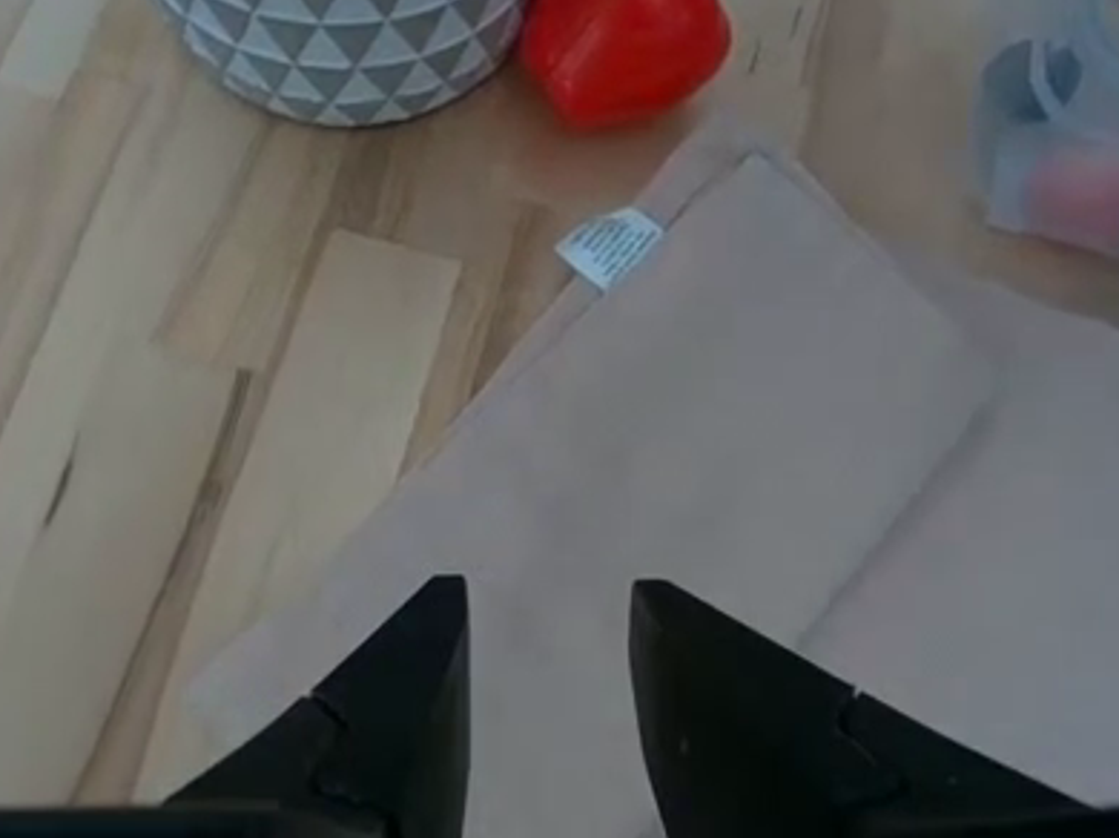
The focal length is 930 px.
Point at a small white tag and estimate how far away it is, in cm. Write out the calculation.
Position in the image: (612, 242)
Opposite edges: (580, 272), (639, 213)
Size in pixels = sqrt((639 - 580)^2 + (272 - 213)^2) = 83 px
True size ≈ 2.5 cm
Distance from the camera = focal length * true size / size in pixels = 930 * 2.5 / 83 = 28.0 cm
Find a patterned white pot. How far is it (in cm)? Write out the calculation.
Position in the image: (351, 33)
Opposite edges: (185, 34), (515, 34)
Size in pixels = 515 - 185 = 330 px
True size ≈ 9.7 cm
Distance from the camera = focal length * true size / size in pixels = 930 * 9.7 / 330 = 27.3 cm
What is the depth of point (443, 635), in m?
0.088
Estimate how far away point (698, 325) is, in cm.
27.1
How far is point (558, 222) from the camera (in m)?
0.290
